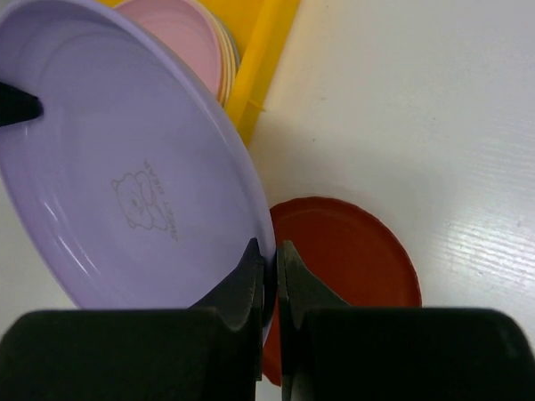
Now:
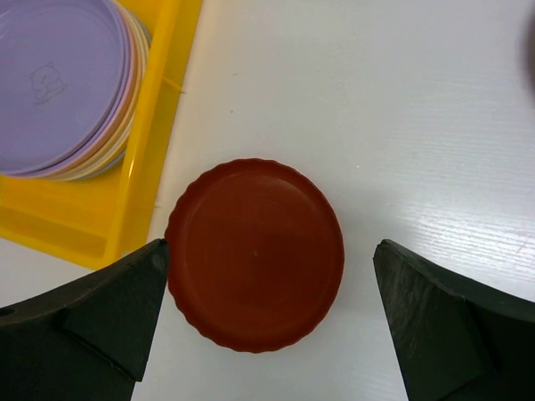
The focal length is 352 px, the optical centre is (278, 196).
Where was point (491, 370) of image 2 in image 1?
on the gripper
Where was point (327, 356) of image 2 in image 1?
out of view
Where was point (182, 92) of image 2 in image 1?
[263, 109]
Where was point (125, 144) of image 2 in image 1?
hidden
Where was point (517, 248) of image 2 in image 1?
out of view
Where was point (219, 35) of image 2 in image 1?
[310, 52]
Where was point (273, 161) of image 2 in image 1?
[355, 206]
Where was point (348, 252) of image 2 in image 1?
hidden
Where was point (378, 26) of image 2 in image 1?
[503, 65]
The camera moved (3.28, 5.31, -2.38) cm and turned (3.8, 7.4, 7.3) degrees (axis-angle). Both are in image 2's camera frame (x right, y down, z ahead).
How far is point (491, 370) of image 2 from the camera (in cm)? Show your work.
Match in image 1: it moves with the camera, so can't triangulate
Estimated depth ~ 7.0 cm
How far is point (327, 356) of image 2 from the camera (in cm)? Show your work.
Match in image 1: out of view, so can't triangulate
Estimated depth ~ 30.3 cm
